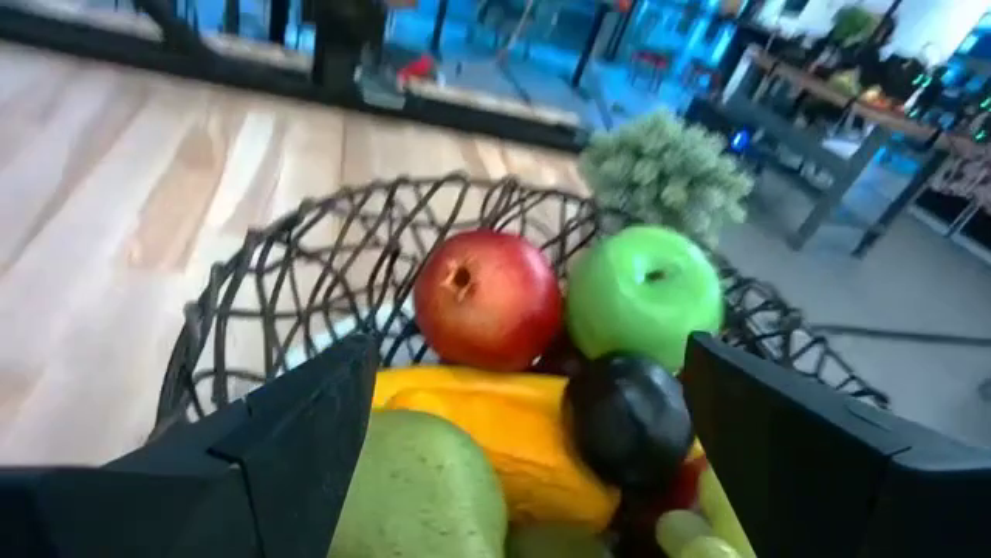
How far is the dark round fruit displaced sideways from the gripper fingers? A rough figure will do. Reply in plain English.
Answer:
The left/right displacement of the dark round fruit relative to the tool tip is 4 centimetres to the right.
Would moving the gripper 9 centimetres in its pointing direction leave it still before the dark round fruit? Answer yes or no.
Answer:
No.
Relative to where the hand is now, is the red apple left or right? Reply in plain English.
Answer:
With the gripper as reference, the red apple sits to the left.
